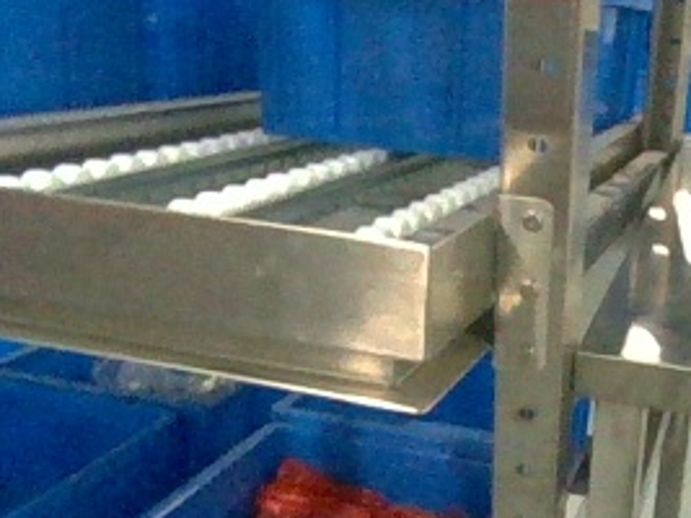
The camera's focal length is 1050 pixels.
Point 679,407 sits 730 millimetres from the camera.
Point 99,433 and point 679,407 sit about 909 millimetres from each other.
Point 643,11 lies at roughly 1296 millimetres from the camera.
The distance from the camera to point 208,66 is 1336 millimetres.
